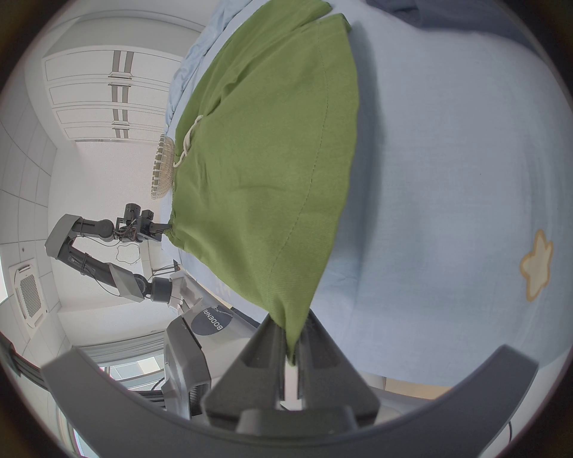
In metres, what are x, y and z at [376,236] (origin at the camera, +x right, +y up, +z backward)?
(0.056, -0.004, -0.087)

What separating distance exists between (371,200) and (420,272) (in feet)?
0.171

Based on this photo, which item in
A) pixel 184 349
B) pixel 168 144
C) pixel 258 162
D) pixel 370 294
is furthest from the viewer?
pixel 168 144

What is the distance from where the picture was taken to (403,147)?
0.070m

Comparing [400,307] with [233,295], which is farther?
[233,295]

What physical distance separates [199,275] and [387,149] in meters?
0.380

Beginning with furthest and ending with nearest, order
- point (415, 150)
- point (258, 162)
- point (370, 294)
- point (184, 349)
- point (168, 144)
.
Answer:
point (168, 144) > point (184, 349) > point (258, 162) > point (370, 294) > point (415, 150)

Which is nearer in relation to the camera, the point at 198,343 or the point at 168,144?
the point at 198,343

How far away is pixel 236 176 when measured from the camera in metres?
0.169

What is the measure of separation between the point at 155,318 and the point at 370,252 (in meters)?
3.936

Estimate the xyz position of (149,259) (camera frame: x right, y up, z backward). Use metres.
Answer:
(-2.719, -0.598, -2.429)

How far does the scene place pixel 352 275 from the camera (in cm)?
9.8

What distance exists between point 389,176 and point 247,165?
0.132 metres

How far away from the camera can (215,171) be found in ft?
0.671

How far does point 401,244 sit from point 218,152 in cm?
23.3

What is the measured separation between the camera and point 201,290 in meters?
0.332

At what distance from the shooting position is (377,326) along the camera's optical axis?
0.281ft

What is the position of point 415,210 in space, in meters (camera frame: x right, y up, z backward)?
(0.072, 0.011, -0.070)

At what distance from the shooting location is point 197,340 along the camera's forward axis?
0.182 metres

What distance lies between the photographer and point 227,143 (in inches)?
7.00

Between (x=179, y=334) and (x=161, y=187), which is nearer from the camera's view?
(x=179, y=334)

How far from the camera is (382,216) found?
3.29 inches
